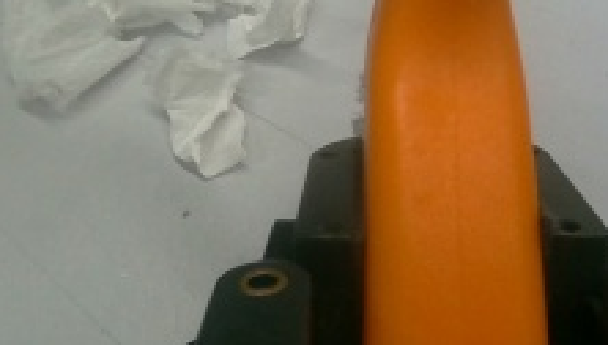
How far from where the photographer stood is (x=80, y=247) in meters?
0.220

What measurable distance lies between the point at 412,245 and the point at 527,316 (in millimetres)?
16

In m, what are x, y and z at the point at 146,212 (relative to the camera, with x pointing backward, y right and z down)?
(-0.223, -0.056, 0.014)

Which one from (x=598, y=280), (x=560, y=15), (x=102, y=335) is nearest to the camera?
(x=598, y=280)

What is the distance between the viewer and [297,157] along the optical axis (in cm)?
22.2

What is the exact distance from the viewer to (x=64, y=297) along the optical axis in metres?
0.209

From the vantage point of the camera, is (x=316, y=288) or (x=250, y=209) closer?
(x=316, y=288)

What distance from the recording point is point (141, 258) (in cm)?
21.1

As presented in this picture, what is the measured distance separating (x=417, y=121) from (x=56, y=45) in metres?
0.222

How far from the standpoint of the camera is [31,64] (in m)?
0.262

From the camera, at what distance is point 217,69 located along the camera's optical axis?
0.780 feet

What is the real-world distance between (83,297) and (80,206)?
3.8 centimetres

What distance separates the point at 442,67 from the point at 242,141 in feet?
0.509

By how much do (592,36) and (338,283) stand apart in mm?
198

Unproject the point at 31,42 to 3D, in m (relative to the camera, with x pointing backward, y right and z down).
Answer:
(-0.263, -0.114, -0.055)

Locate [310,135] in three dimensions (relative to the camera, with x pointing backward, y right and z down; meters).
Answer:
(-0.227, 0.003, -0.014)

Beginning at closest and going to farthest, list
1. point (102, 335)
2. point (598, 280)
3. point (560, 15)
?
point (598, 280)
point (102, 335)
point (560, 15)

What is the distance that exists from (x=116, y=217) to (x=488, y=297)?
0.177m

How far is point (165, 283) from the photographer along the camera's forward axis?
0.203 meters

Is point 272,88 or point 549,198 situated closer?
point 549,198

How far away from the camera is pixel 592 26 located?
22.9 cm

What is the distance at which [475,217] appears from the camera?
0.075 metres

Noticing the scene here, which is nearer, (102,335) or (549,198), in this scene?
(549,198)
